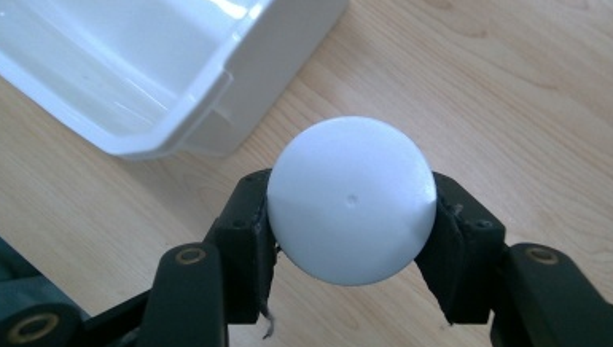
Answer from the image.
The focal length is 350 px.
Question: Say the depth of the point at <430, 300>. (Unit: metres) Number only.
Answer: 0.246

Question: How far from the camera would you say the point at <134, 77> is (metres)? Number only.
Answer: 0.265

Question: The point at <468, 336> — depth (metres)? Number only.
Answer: 0.244

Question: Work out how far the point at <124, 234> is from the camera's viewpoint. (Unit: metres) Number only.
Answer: 0.261

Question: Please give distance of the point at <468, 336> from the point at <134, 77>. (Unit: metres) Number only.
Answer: 0.314

